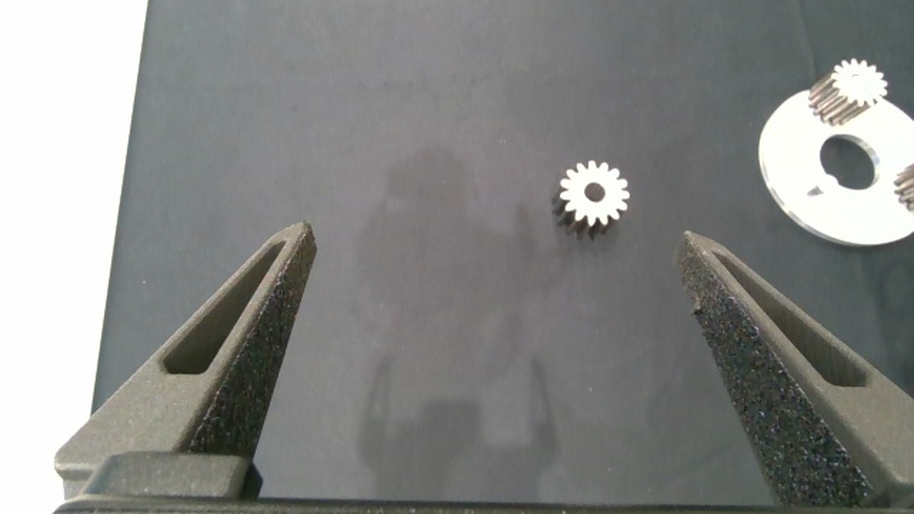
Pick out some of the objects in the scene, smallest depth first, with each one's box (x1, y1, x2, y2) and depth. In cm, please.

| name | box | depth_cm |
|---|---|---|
| small white gear | [553, 160, 630, 238] | 35.0 |
| small white gear | [810, 59, 887, 126] | 36.1 |
| small white gear | [894, 164, 914, 213] | 36.4 |

